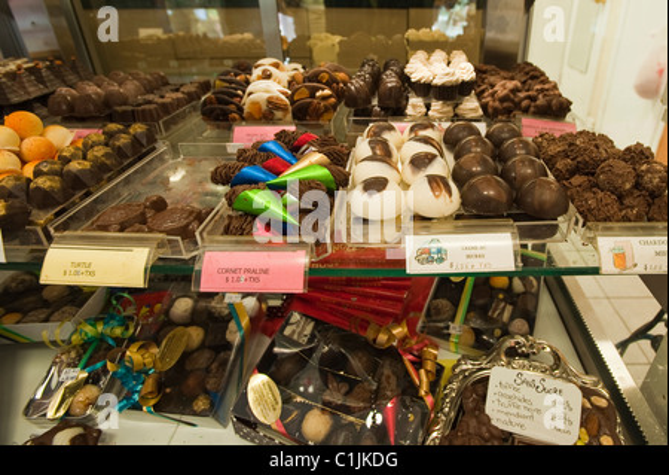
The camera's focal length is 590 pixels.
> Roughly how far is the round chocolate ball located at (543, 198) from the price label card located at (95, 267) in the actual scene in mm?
about 370 mm
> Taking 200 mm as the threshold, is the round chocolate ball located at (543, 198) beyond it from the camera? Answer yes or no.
yes
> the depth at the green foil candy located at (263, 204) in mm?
about 499 mm
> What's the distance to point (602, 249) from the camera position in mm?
about 460 mm
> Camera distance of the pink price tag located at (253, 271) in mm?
about 462 mm
